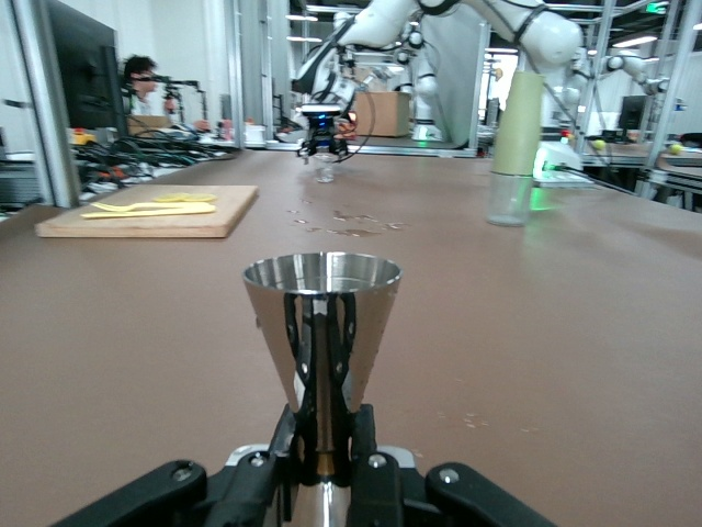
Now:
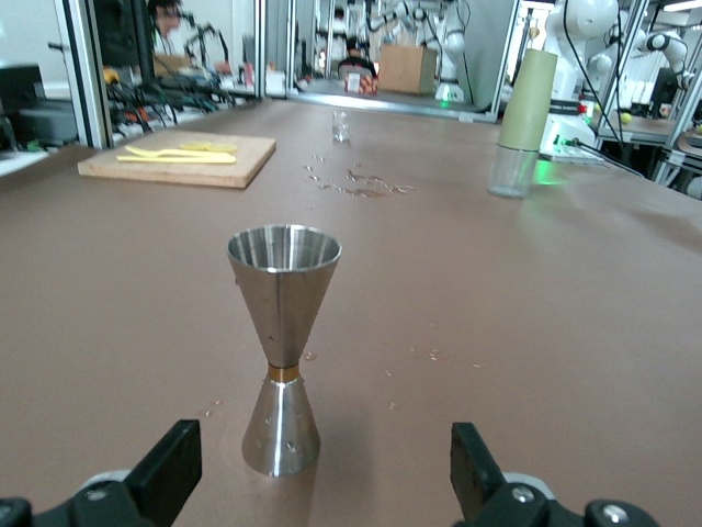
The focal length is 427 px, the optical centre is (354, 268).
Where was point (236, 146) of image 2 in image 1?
[215, 195]
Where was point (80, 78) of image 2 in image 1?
[43, 135]
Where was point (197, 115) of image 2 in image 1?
[175, 169]
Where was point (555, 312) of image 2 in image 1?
[597, 349]
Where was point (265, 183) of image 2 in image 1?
[248, 231]
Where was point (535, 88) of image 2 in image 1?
[525, 110]
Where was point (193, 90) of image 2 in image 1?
[171, 147]
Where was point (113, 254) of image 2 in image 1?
[68, 323]
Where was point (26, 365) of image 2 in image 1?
out of view
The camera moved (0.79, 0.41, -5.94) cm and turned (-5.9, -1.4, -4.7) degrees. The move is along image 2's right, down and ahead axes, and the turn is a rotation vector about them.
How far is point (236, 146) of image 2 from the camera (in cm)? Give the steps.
In image 1: (215, 195)
Lens distortion: small
With the camera's turn undone = (215, 195) rotated by (5.9, 1.4, 4.7) degrees = (232, 139)
Shift in y = 139 - 146 = -7 px, too small to triangulate
Estimated depth: about 79.8 cm
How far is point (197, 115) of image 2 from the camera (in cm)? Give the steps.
In image 1: (175, 169)
Lens distortion: small
With the camera's turn undone = (175, 169) rotated by (5.9, 1.4, 4.7) degrees = (192, 108)
Shift in y = 108 - 115 = -7 px, too small to triangulate
Estimated depth: about 127.0 cm
